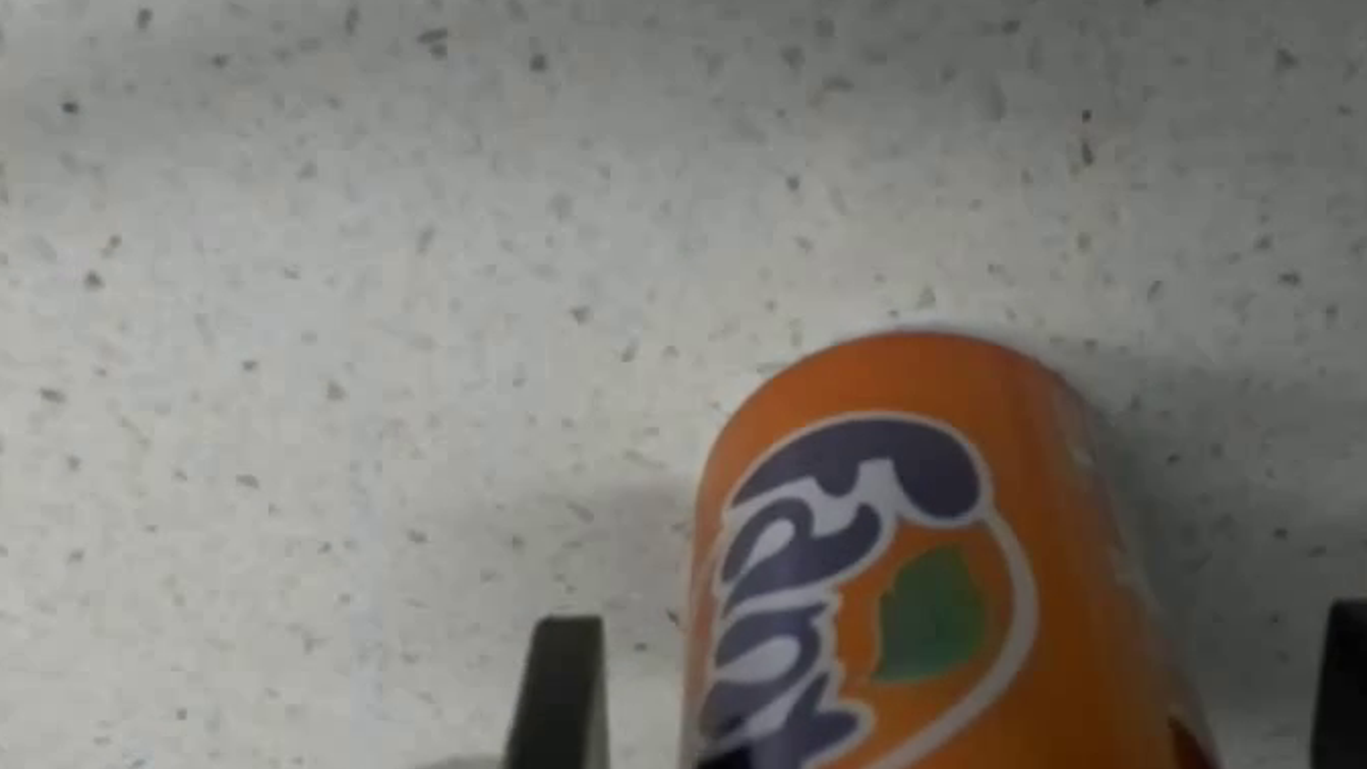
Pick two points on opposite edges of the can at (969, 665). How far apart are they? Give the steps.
Physical size: about 5.0 cm
Endpoints: (687, 676), (1166, 658)
Size in the image = sqrt((1166 - 687)^2 + (676 - 658)^2) = 479 px
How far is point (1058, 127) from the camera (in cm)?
17.3
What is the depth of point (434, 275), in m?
0.189
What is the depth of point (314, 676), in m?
0.231
